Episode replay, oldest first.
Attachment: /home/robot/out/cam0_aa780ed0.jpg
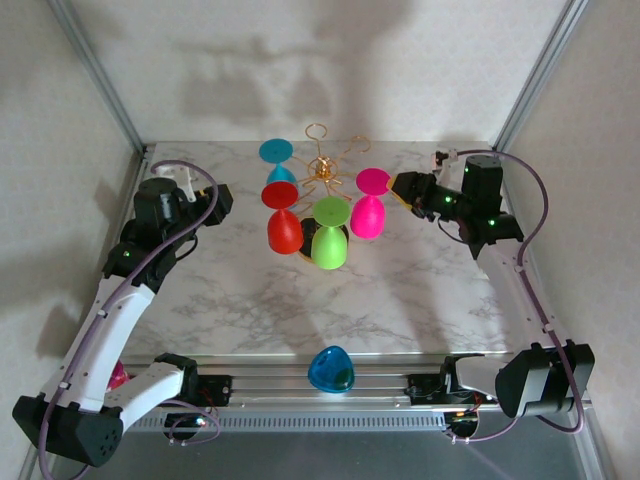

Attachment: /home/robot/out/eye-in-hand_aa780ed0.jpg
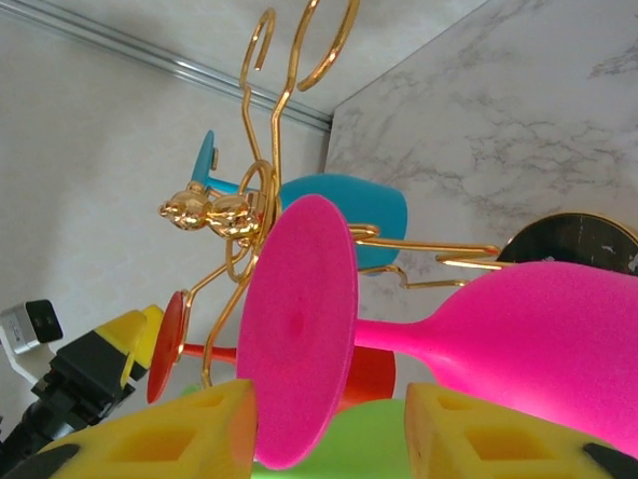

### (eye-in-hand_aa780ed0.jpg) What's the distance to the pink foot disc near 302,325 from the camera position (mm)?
118 millimeters.

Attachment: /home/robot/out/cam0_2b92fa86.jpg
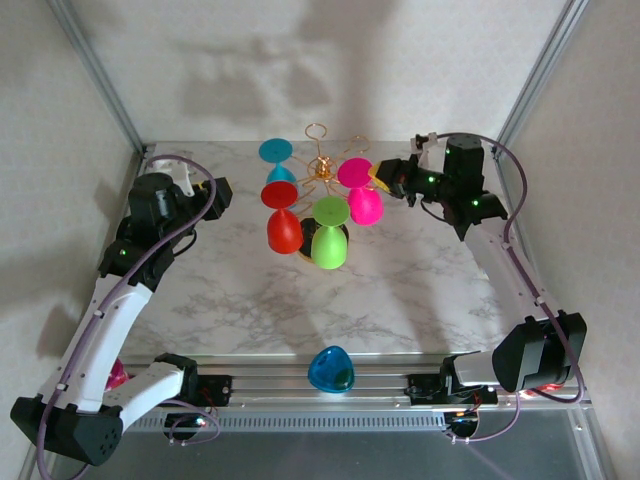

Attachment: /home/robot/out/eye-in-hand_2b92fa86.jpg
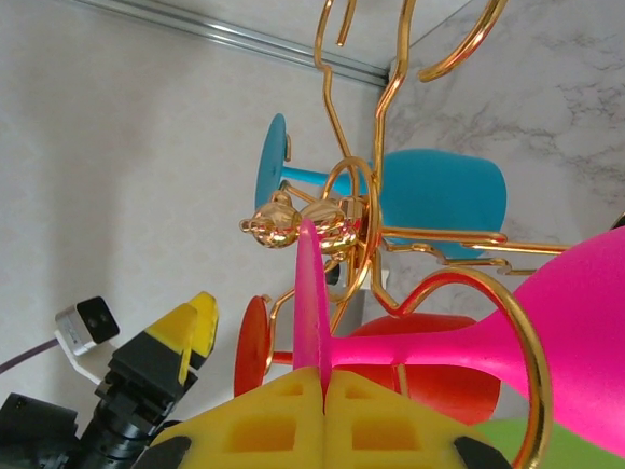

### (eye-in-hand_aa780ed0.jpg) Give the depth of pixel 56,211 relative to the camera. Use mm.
723 millimeters.

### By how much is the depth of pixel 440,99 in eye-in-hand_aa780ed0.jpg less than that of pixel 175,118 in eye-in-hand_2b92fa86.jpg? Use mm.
182 millimeters.

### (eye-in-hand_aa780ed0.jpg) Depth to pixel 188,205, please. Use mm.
207 millimeters.

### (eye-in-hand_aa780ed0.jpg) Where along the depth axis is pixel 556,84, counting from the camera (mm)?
418 millimeters.

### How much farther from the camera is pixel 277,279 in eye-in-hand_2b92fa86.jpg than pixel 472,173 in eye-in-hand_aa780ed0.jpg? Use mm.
331 millimeters.

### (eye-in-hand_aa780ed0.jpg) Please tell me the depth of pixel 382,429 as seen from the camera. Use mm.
226 millimeters.

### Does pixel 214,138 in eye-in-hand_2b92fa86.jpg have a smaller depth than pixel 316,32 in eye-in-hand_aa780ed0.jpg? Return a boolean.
False

